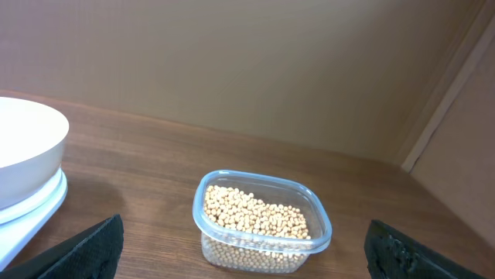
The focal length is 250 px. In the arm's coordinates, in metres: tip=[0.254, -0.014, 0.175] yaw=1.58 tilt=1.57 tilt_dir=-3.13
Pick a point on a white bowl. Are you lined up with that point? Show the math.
White bowl: at (33, 123)
Where the gripper would land, going straight down: below the picture
Error right in the picture ≈ -0.259 m
Error up in the picture ≈ 0.228 m
Picture right, in the arm's axes = (cos(yaw), sin(yaw)) = (cos(1.58), sin(1.58)) = (-0.009, 1.000)
Picture up, in the arm's axes = (-sin(yaw), cos(yaw)) = (-1.000, -0.009)
Move = error right × picture right + error up × picture up = -0.259 × (-0.009, 1.000) + 0.228 × (-1.000, -0.009) = (-0.226, -0.261) m
Goal = tip + move = (0.254, -0.014) + (-0.226, -0.261) = (0.028, -0.275) m
Distance to move = √((-0.226)² + (-0.261)²) = 0.345 m
Lined up (within 0.02 m)? 0.345 ≥ 0.02, so no
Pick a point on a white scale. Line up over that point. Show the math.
White scale: at (26, 215)
Where the gripper would land, going straight down: below the picture
Error right in the picture ≈ -0.198 m
Error up in the picture ≈ 0.130 m
Picture right, in the arm's axes = (cos(yaw), sin(yaw)) = (cos(1.58), sin(1.58)) = (-0.009, 1.000)
Picture up, in the arm's axes = (-sin(yaw), cos(yaw)) = (-1.000, -0.009)
Move = error right × picture right + error up × picture up = -0.198 × (-0.009, 1.000) + 0.130 × (-1.000, -0.009) = (-0.128, -0.199) m
Goal = tip + move = (0.254, -0.014) + (-0.128, -0.199) = (0.126, -0.213) m
Distance to move = √((-0.128)² + (-0.199)²) = 0.237 m
Lined up before moving (within 0.02 m)? 0.237 ≥ 0.02, so no
